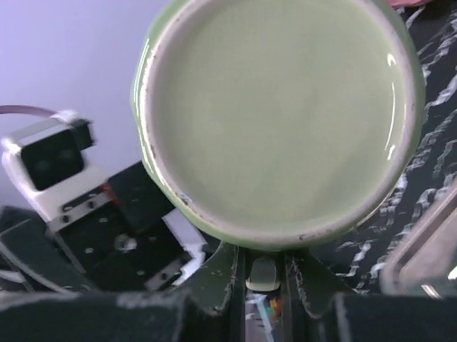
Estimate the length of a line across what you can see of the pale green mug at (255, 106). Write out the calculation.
Physical size: about 8.1 cm
Opposite edges: (133, 106), (423, 106)
Size in pixels = 423 - 133 = 290 px
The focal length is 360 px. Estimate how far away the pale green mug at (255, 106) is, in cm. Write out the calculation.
Distance = focal length * physical size / size in pixels = 360 * 8.1 / 290 = 10.1 cm
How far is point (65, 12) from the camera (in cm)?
54.8
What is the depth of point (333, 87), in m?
0.10
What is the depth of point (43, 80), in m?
0.59
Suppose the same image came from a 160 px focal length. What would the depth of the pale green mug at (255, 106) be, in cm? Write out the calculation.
Distance = focal length * physical size / size in pixels = 160 * 8.1 / 290 = 4.5 cm
